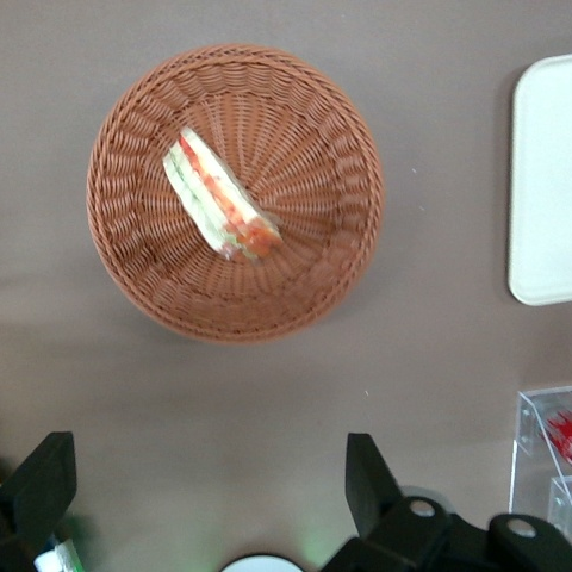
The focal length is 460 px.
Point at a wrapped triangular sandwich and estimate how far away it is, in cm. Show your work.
Location: (219, 198)
Endpoints: (192, 218), (237, 181)
Apparent size = √((237 - 192)² + (218 - 181)²) = 58 px
Physical size ≈ 5.1 cm
Depth = focal length · physical size / apparent size = 460 · 5.1 / 58 = 40.4 cm
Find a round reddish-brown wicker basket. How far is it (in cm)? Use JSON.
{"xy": [341, 256], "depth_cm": 49.1}
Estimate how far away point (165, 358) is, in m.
0.568
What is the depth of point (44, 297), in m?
0.541
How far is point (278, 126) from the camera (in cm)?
47.5
